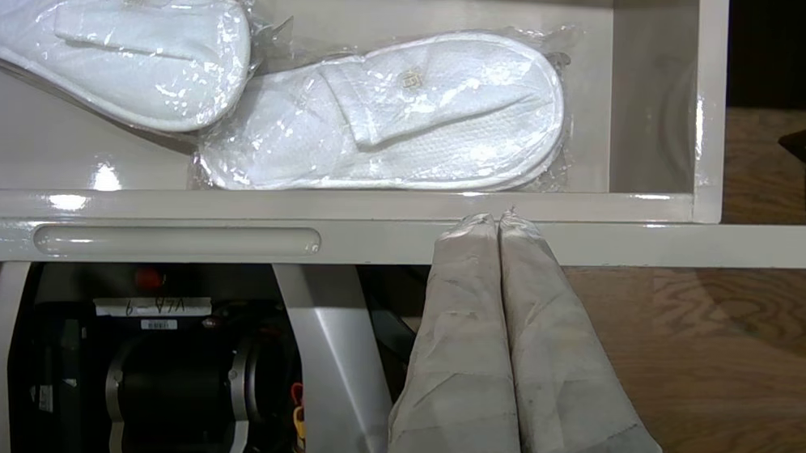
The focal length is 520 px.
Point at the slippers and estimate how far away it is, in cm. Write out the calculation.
Pixel: (383, 115)
Opposite edges: (235, 110), (564, 111)
Apparent size = √((564 - 235)² + (111 - 110)²) = 329 px
Actual size ≈ 23.4 cm
Depth = focal length × actual size / apparent size = 520 × 23.4 / 329 = 37.0 cm
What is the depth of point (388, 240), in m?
0.21
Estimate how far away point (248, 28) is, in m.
0.36
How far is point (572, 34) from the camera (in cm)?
39.5
